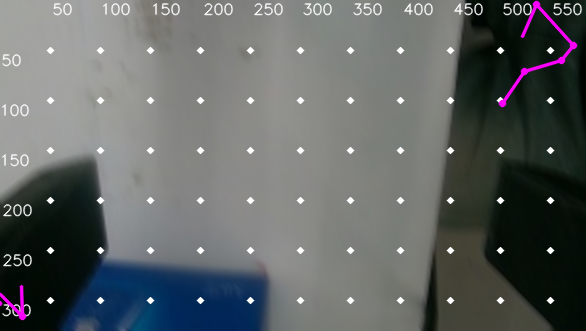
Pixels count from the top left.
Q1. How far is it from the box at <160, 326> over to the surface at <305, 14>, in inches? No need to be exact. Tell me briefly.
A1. Around 10 inches, point to point.

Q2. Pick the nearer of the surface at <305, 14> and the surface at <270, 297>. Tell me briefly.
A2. The surface at <305, 14>.

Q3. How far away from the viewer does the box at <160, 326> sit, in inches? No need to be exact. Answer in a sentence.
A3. The box at <160, 326> sits about 12 inches away.

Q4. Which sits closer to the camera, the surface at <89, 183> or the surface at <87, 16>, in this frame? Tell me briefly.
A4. the surface at <89, 183>

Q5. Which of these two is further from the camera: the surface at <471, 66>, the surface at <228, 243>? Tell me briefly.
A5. the surface at <471, 66>

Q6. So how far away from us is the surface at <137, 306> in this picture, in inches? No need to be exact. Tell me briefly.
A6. Estimated at 13 inches.

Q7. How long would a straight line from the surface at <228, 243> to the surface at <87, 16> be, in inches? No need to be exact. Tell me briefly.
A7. Somewhere around 9 inches.

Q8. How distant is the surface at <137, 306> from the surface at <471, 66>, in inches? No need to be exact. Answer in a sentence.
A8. They're about 17 inches apart.

